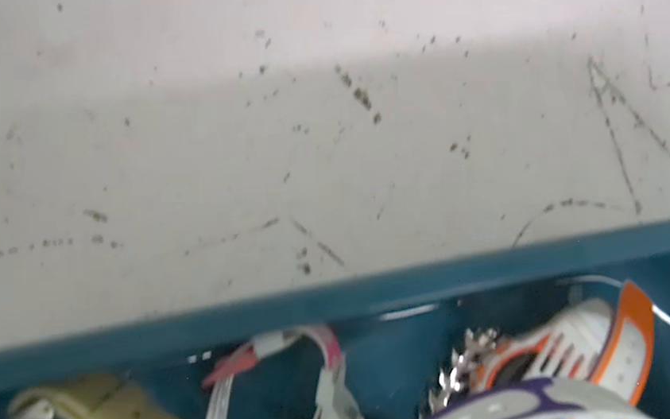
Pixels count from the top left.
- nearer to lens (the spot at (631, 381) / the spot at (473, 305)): spot at (631, 381)
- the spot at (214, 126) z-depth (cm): 15.2
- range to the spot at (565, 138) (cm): 16.9
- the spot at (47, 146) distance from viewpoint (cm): 14.5
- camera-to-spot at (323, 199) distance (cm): 15.6
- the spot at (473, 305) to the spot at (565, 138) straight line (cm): 5.9
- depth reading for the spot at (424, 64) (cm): 16.2
